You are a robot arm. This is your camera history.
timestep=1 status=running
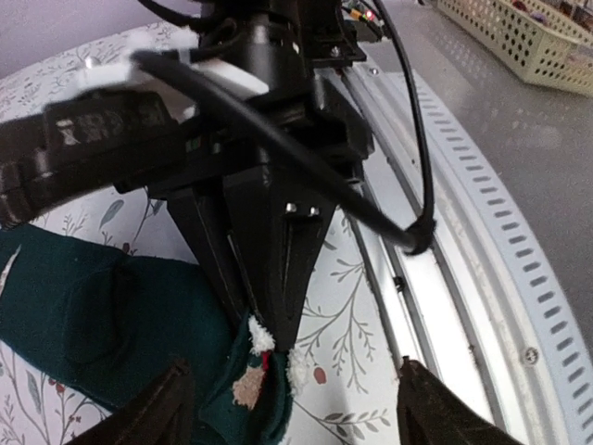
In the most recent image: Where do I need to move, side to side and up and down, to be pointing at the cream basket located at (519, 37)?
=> That's 28.5 centimetres to the right and 17.2 centimetres up.
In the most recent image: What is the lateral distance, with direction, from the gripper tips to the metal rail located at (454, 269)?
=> Around 9.4 centimetres to the right.
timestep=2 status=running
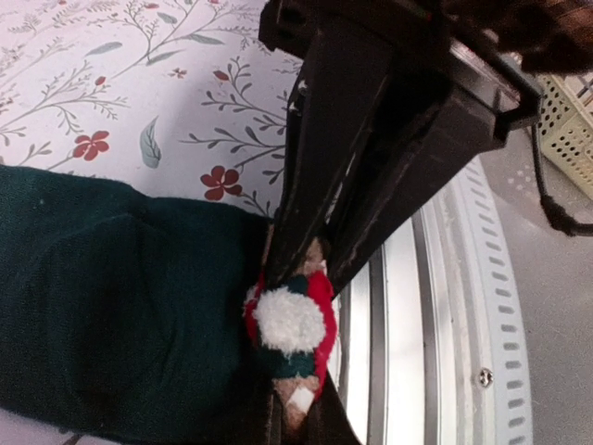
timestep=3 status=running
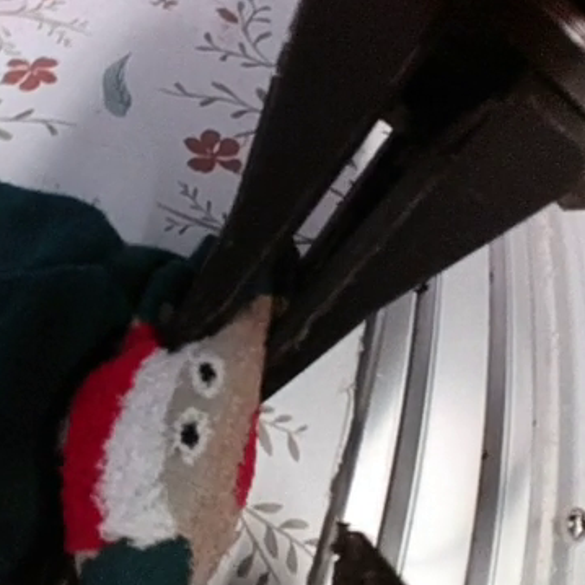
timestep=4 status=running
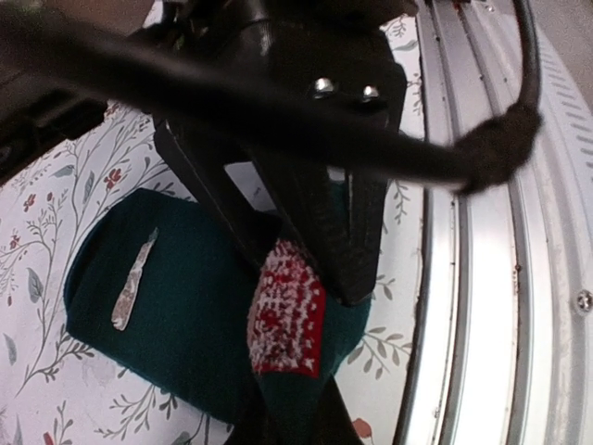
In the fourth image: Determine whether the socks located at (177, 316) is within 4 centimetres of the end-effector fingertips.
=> no
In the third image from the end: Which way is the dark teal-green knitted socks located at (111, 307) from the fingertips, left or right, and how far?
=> Should be 5.0 centimetres to the left.
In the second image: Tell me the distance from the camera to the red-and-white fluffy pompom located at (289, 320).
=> Somewhere near 7.7 centimetres.
